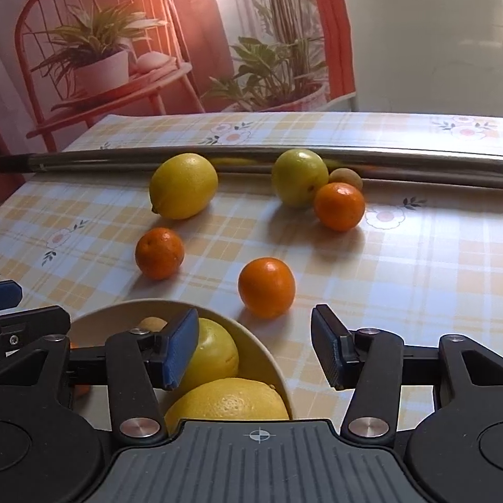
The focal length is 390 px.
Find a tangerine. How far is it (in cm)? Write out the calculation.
Position in the image: (266, 287)
Edge pixels: (254, 259), (280, 315)
Span in pixels = √((280 − 254)² + (315 − 259)²) = 62 px
Physical span ≈ 3.9 cm
Distance = focal length × physical span / span in pixels = 390 × 3.9 / 62 = 24.5 cm
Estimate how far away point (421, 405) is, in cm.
17.5
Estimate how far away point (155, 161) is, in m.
0.42
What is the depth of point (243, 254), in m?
0.30
